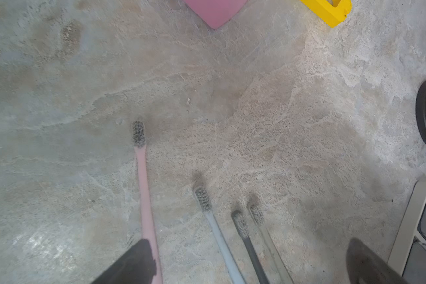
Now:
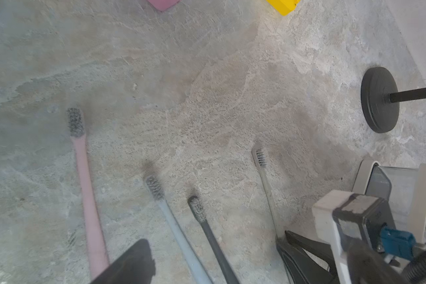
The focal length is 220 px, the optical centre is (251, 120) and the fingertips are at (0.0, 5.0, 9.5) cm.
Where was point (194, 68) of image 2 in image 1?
[242, 82]
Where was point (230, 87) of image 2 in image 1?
[276, 100]
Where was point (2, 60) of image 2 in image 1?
[84, 78]
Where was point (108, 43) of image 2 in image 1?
[168, 60]
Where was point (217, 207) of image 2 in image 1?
[260, 221]
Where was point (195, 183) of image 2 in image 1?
[239, 196]
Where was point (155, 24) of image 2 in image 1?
[208, 41]
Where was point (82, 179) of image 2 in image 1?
[141, 186]
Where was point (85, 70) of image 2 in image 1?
[147, 86]
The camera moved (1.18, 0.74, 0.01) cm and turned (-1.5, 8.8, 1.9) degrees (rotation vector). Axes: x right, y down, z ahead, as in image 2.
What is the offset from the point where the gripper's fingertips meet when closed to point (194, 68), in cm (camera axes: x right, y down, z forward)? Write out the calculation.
Match in image 1: (242, 82)
Lens distortion: small
With the camera's turn undone = (242, 82) rotated by (1.5, -8.8, -1.9) degrees = (206, 76)
Parallax in x = 206 - 194 = 12 px
Pixels from centre = 206 - 251 = -45 px
Depth = (focal length × move right - pixels from centre × move ahead) / parallax = (220 × 1.18 - (-45) × 0.01) / 12 = (259.6 - (-0.45)) / 12 = 260.05 / 12 = 21.7 cm
Right of the camera ≈ -5.6 cm
Down from the camera ≈ -4.8 cm
Offset = (right, down, depth) - fingertips = (-5.6, -4.8, 21.7) - (0.0, 5.0, 9.5) = (-5.6, -9.8, 12.2) cm
Between the fingers? no
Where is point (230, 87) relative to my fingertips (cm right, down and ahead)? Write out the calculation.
Match in image 1: (276, 100)
Lens distortion: small
With the camera's turn undone = (276, 100) rotated by (1.5, -8.8, -1.9) degrees = (241, 94)
Parallax in x = 241 - 230 = 11 px
Pixels from centre = 241 - 251 = -10 px
Depth = (focal length × move right - pixels from centre × move ahead) / parallax = (220 × 1.18 - (-10) × 0.01) / 11 = (259.6 - (-0.1)) / 11 = 259.7 / 11 = 23.6 cm
Right of the camera ≈ -2.2 cm
Down from the camera ≈ -3.3 cm
Offset = (right, down, depth) - fingertips = (-2.2, -3.3, 23.6) - (0.0, 5.0, 9.5) = (-2.2, -8.3, 14.1) cm
Between the fingers? no
